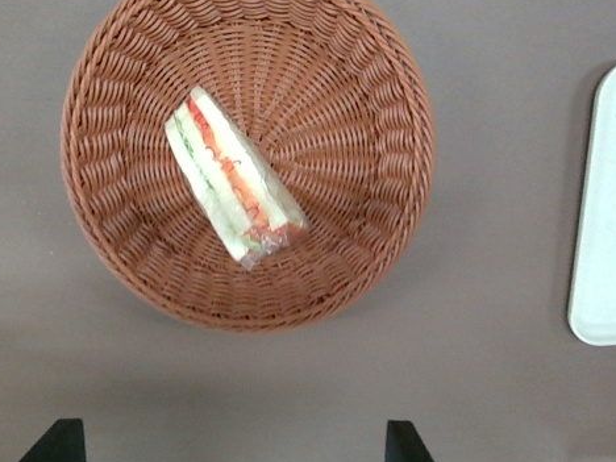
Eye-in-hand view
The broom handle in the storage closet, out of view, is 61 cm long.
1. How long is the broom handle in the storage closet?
The broom handle is 61 cm long.
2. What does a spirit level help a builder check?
A spirit level helps a builder check whether a surface is perfectly horizontal or vertical.
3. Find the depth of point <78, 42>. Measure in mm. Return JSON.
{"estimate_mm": 424}
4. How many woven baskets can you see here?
There is one woven basket.
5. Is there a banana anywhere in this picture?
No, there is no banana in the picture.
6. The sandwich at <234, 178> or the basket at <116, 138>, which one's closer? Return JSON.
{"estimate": "sandwich"}
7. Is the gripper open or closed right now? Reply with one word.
Open
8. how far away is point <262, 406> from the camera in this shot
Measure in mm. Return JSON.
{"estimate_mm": 520}
